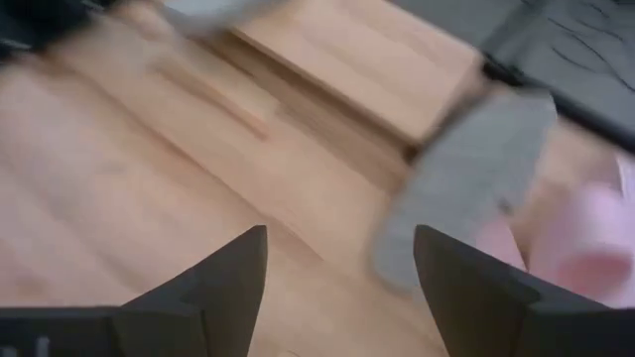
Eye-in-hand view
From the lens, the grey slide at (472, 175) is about 31.7 cm away.
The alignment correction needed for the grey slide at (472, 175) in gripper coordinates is 14.5 cm right and 5.1 cm down.
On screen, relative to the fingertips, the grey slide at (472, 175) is higher.
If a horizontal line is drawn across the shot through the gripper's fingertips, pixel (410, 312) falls below it.
